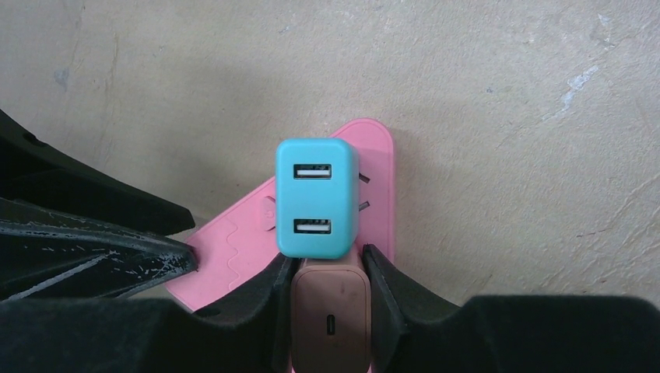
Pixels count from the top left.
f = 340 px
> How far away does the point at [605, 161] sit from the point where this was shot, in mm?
About 148 millimetres
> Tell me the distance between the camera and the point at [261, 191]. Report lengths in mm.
About 161 millimetres
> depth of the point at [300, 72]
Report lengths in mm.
About 192 millimetres
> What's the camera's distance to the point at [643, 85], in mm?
About 142 millimetres
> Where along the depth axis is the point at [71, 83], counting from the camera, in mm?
About 251 millimetres
